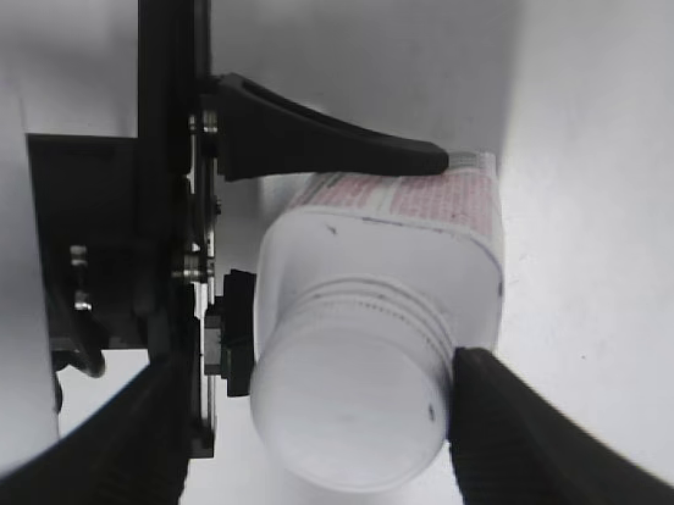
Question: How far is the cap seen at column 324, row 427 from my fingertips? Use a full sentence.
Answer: The cap seen at column 324, row 427 is located 0.7 centimetres from the end effector's fingertips.

